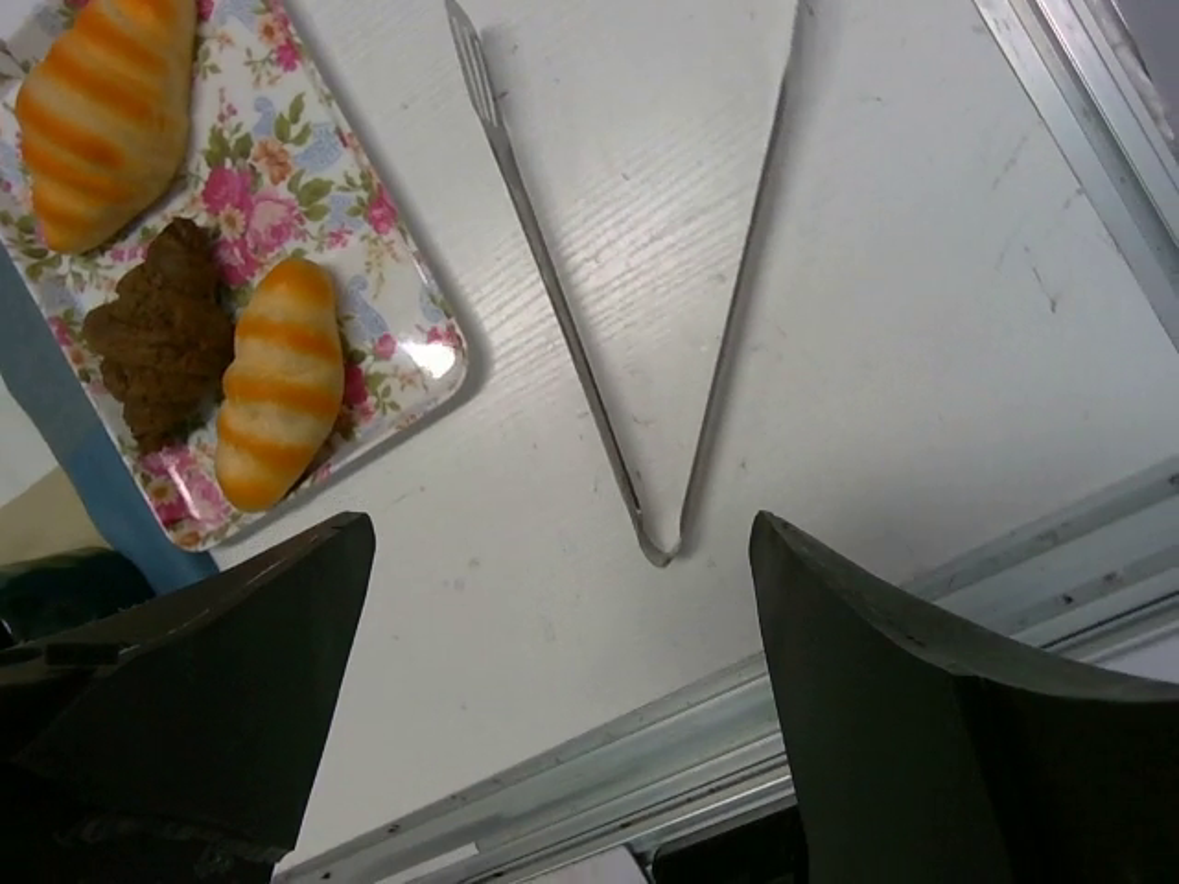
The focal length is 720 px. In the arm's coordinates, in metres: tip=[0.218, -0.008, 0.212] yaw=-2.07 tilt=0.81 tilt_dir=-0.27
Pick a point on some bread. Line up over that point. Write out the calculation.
Bread: pixel (284, 378)
Where the gripper would land: (678, 445)
Gap right in the picture ≈ -0.185 m
Gap up in the picture ≈ 0.031 m
Picture right, in the arm's axes = (cos(yaw), sin(yaw)) = (cos(-2.07), sin(-2.07)) = (-0.479, -0.878)
Picture up, in the arm's axes = (-sin(yaw), cos(yaw)) = (0.878, -0.479)
Move = gap right · picture right + gap up · picture up = -0.185 · (-0.479, -0.878) + 0.031 · (0.878, -0.479) = (0.116, 0.148) m
New position = tip + move = (0.218, -0.008) + (0.116, 0.148) = (0.334, 0.140) m
Length of the move = √(0.116² + 0.148²) = 0.188 m
Lined up before moving (within 0.02 m)? 0.188 ≥ 0.02, so no
